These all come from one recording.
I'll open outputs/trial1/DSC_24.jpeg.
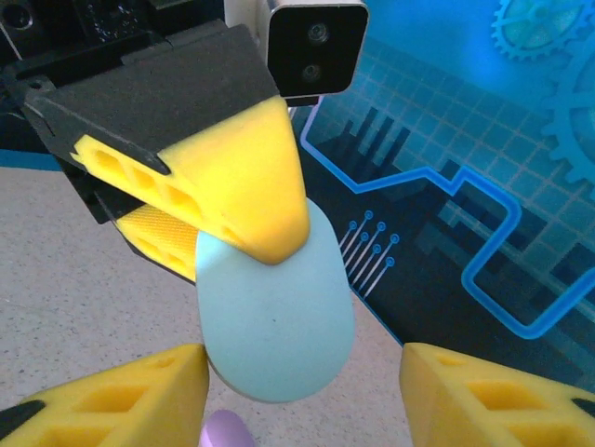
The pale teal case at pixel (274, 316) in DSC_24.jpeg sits 88 millimeters from the camera.
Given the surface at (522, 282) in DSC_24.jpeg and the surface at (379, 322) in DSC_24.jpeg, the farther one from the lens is the surface at (379, 322) in DSC_24.jpeg.
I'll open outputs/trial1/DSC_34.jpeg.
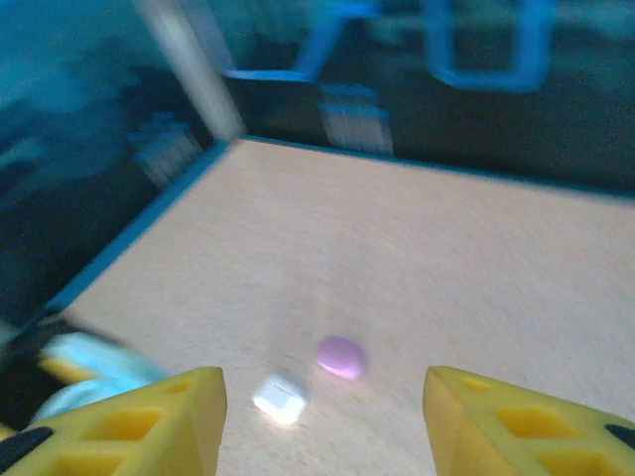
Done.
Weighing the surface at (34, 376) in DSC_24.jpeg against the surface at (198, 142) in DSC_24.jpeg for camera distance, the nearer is the surface at (198, 142) in DSC_24.jpeg.
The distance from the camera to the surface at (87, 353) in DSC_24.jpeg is 382 millimeters.
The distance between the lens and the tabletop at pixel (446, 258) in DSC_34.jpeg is 534 millimeters.
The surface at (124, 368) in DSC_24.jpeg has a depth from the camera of 76 millimeters.
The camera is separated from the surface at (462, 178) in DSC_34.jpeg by 624 millimeters.
